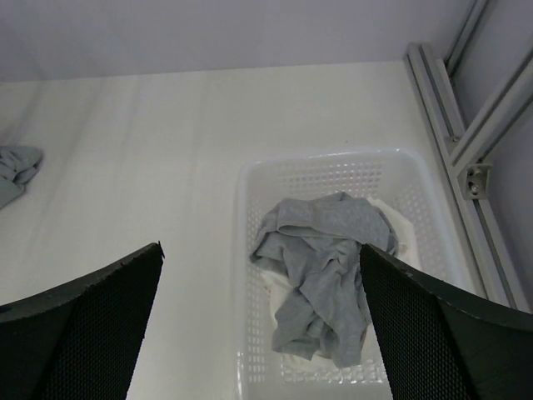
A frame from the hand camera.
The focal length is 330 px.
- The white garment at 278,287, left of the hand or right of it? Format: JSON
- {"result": "right"}
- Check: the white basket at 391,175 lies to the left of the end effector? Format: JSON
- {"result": false}
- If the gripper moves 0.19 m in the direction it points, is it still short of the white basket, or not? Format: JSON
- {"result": true}
